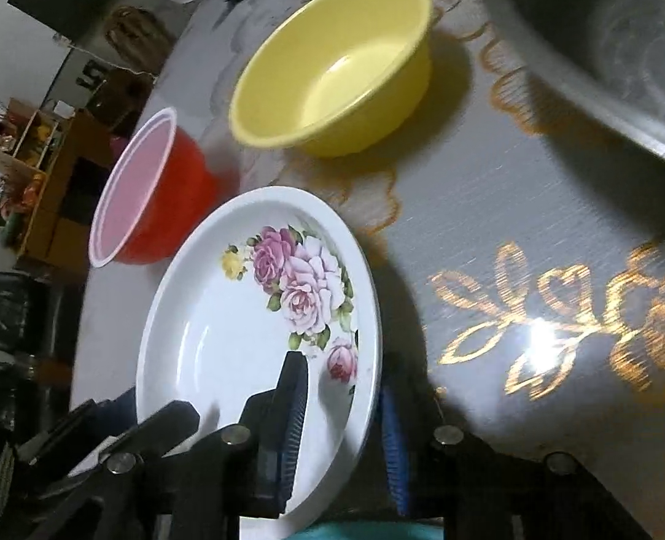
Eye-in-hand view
Estimate the distance from the camera to the surface at column 563, row 281. Answer in a sentence.
=> Looking through the camera, the surface at column 563, row 281 is about 4.4 inches away.
Depth-wise, which is further back, the surface at column 406, row 50 or the surface at column 68, row 337? Answer in a sentence.
=> Between the surface at column 406, row 50 and the surface at column 68, row 337, the more distant from the lens is the surface at column 68, row 337.
I want to know how far the surface at column 14, row 299 is from the surface at column 61, row 293. Answer in a sentence.
=> Taking depth into account, the surface at column 14, row 299 and the surface at column 61, row 293 are 17.0 inches apart.
I need to know which of the surface at column 61, row 293 and the surface at column 514, row 73 is farther from the camera. Answer in a sentence.
=> Depth comparison of the surface at column 61, row 293 and the surface at column 514, row 73: the farther is the surface at column 61, row 293.
I'd like the distance from the camera to the surface at column 14, row 299. Answer in a sentence.
=> As far as I can tell, the surface at column 14, row 299 is 77.1 inches from the camera.
What is the depth value of the surface at column 659, row 190? Answer in a sentence.
=> As far as I can tell, the surface at column 659, row 190 is 3.7 inches from the camera.
